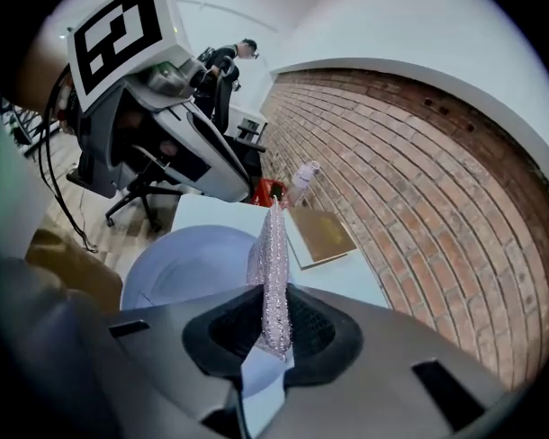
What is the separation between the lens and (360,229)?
1.677 feet

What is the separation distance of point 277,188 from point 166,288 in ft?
2.885

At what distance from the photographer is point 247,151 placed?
1.037m

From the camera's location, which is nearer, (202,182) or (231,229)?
(202,182)

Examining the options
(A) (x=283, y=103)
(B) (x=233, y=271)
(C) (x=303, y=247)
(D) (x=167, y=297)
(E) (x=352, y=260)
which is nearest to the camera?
(D) (x=167, y=297)

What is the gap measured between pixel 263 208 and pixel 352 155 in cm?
53.2

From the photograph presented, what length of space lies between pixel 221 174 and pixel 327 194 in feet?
2.202

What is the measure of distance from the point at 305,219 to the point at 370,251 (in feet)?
1.095

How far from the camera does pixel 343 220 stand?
23.18 inches

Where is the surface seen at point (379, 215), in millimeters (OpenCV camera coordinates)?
(406, -15, 450)

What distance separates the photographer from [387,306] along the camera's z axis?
0.357 meters

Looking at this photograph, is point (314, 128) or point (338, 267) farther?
point (314, 128)

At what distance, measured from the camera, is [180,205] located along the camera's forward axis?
0.261 meters

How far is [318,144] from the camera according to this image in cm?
77.7

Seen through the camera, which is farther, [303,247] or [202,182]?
[303,247]

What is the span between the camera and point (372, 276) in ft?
1.393

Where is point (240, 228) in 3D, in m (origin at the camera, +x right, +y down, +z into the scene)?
(-0.076, 0.022, 0.302)

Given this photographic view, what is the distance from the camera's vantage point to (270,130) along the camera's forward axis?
1.458 meters

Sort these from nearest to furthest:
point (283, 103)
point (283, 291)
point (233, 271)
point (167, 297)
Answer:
point (283, 291) < point (167, 297) < point (233, 271) < point (283, 103)

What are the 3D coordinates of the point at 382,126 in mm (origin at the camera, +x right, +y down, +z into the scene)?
(477, -413, 435)

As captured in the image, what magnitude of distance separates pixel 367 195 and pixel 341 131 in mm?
407

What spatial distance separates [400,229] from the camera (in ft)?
1.239

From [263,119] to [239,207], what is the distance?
5.583ft
